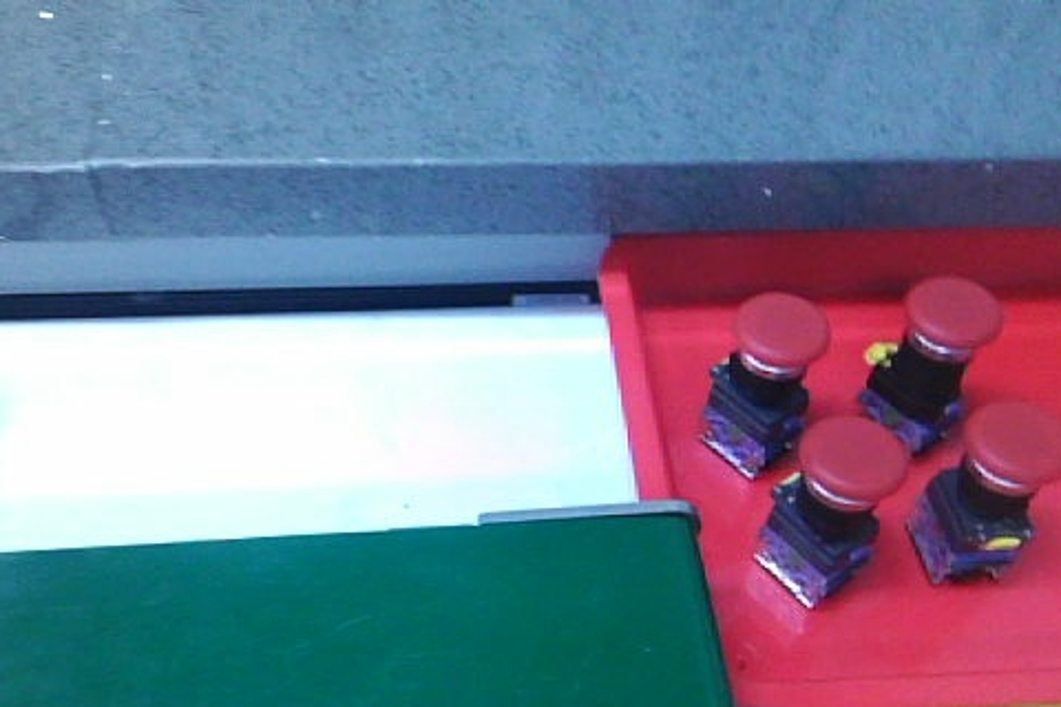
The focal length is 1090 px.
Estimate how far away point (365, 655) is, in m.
0.351
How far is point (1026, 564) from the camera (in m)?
0.450
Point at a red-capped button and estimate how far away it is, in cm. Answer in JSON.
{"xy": [852, 458], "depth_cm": 38.8}
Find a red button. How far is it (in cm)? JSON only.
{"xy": [956, 310], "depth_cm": 43.1}
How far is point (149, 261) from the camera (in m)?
0.513
